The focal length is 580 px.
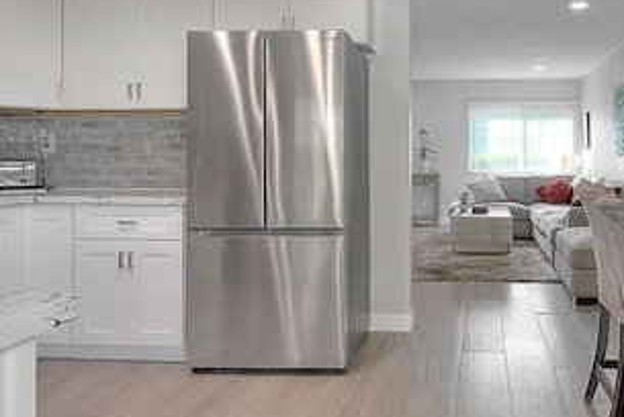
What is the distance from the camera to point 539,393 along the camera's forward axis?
2691mm

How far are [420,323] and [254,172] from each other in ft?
5.22

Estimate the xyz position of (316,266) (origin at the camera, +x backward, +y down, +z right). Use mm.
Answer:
(-3144, 297, 46)

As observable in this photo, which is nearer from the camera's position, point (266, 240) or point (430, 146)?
point (266, 240)

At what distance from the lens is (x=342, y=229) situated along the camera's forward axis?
3109 millimetres

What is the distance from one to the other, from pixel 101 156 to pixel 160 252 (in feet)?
3.35

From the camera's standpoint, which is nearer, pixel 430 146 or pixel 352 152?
pixel 352 152

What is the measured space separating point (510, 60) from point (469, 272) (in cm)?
334

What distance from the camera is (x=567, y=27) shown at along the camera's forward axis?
208 inches

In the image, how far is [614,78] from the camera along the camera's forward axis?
6.43 metres

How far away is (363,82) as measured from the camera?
11.5 feet

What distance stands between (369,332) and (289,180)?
1254mm

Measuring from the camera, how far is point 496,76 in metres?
8.77

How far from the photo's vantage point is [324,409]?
2749 mm

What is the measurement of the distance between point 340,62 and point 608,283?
1741 mm

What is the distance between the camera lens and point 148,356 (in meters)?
3.57

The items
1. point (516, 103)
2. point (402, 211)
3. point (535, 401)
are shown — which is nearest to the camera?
point (535, 401)

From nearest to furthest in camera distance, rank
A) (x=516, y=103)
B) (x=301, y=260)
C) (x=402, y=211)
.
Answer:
(x=301, y=260)
(x=402, y=211)
(x=516, y=103)

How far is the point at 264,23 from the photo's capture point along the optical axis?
3.49m

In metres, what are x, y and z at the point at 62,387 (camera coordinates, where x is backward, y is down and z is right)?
(-3.30, 0.85, -1.17)

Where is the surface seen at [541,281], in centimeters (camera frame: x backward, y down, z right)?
(-494, 66, 204)

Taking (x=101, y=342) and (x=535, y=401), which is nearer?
(x=535, y=401)

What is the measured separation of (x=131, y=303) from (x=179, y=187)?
33.3 inches
